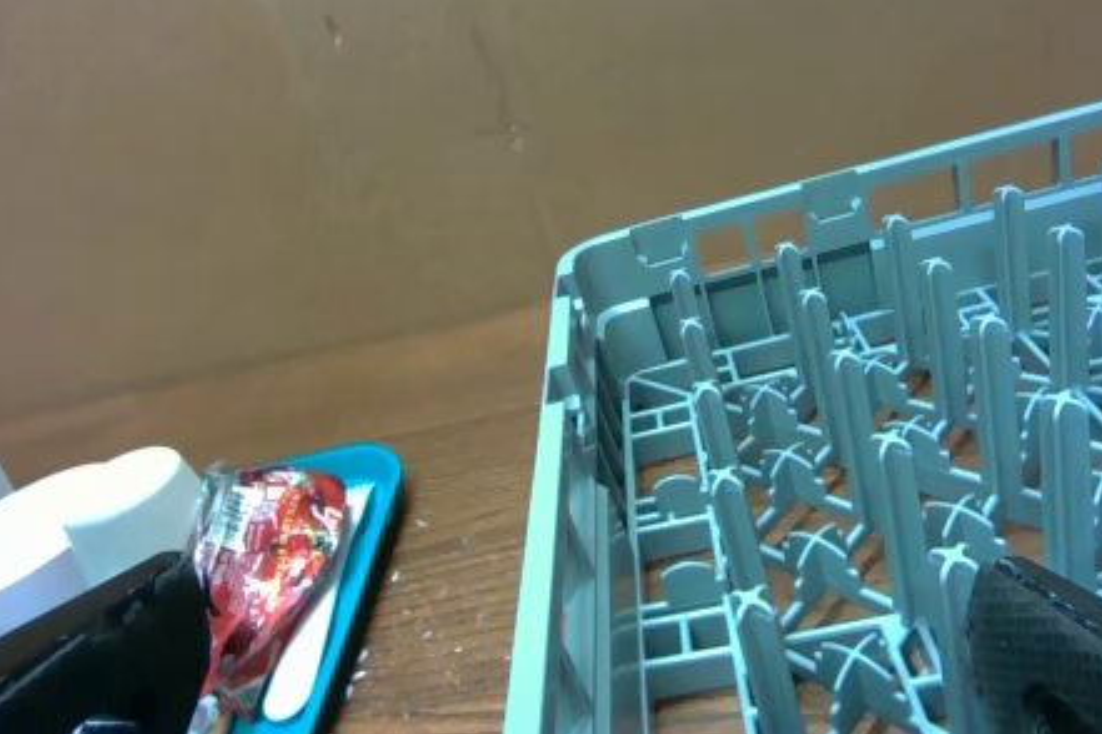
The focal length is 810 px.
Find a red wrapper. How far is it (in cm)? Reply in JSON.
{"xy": [276, 508], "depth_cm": 40.3}
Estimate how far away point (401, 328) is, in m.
0.678
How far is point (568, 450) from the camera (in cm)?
27.7
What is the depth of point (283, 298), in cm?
67.4
